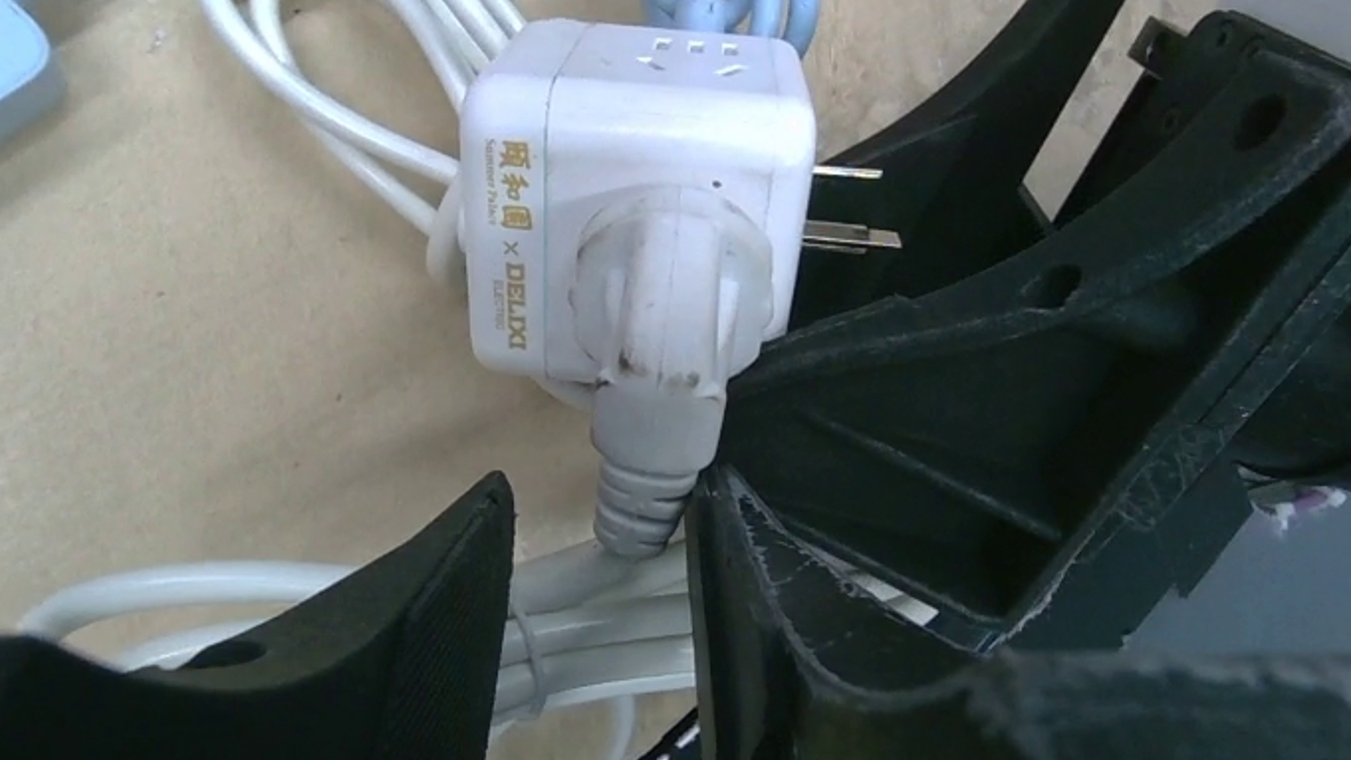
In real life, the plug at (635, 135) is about 4 in long.
